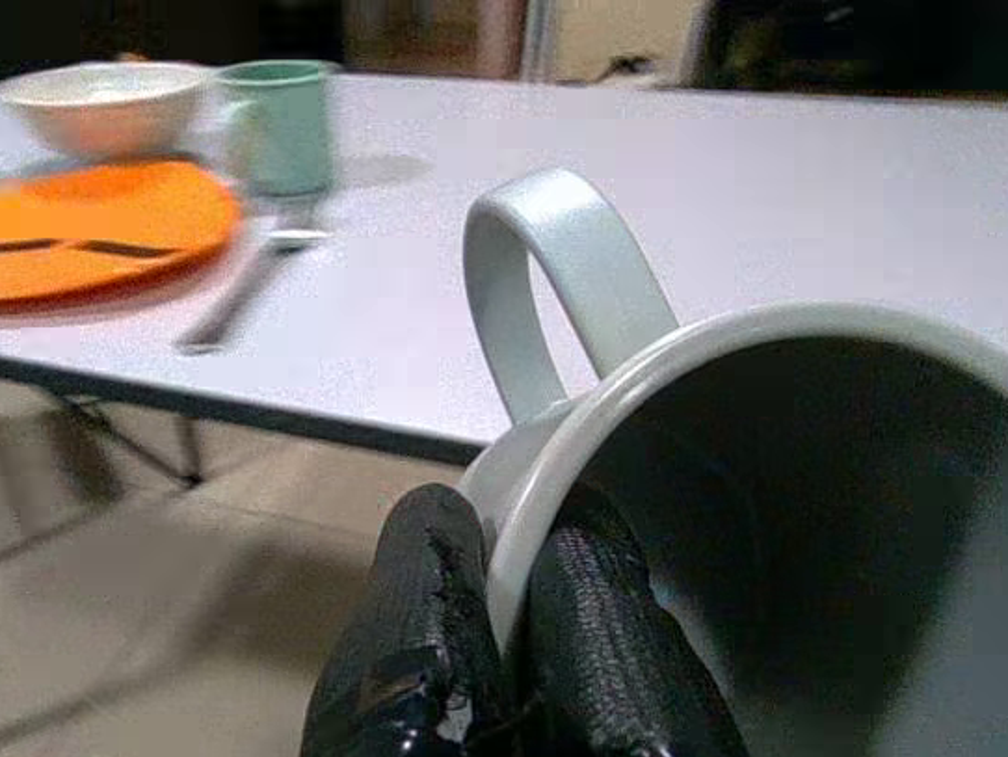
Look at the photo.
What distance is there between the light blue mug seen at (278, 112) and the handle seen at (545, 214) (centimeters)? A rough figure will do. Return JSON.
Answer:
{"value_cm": 43}
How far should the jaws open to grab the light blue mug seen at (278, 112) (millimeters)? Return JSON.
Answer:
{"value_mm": 67}
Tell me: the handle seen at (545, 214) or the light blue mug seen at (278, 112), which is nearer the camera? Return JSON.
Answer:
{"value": "handle"}
